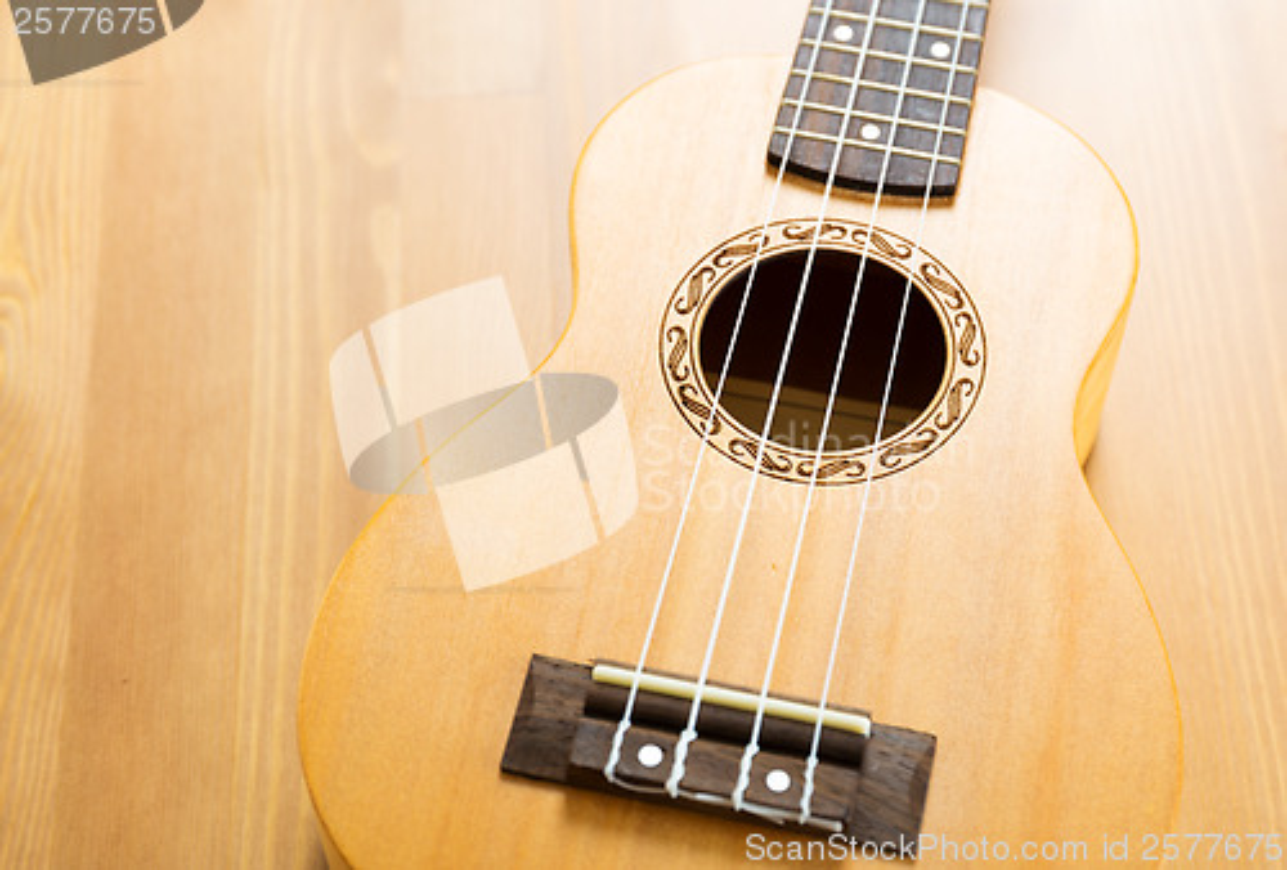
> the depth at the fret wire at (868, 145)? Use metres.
It's roughly 0.480 m from the lens.
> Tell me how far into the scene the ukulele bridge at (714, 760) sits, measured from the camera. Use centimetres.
It's about 40.3 cm away.
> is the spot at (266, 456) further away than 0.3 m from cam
yep
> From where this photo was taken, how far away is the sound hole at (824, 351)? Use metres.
I'd say 0.495 m.
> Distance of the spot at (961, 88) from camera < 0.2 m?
nope
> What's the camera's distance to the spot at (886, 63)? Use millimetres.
Approximately 495 mm.
